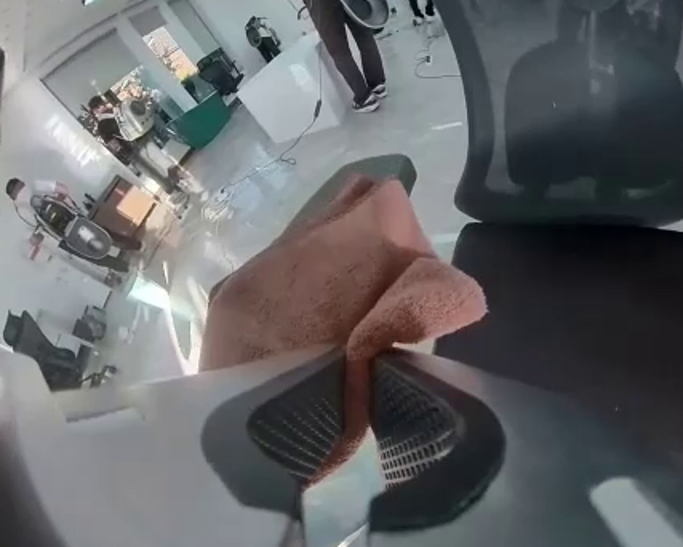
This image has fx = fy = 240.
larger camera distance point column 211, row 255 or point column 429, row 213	Point column 211, row 255
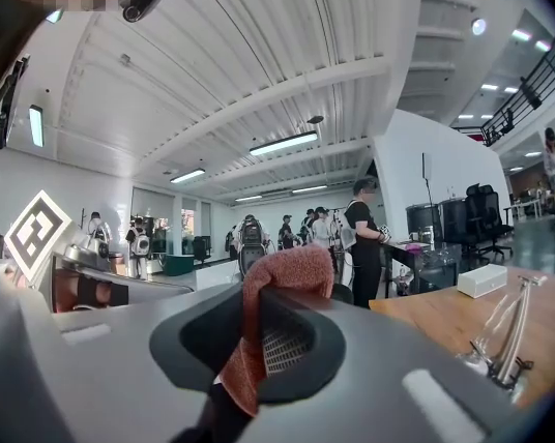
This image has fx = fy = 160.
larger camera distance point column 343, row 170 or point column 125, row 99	Point column 343, row 170
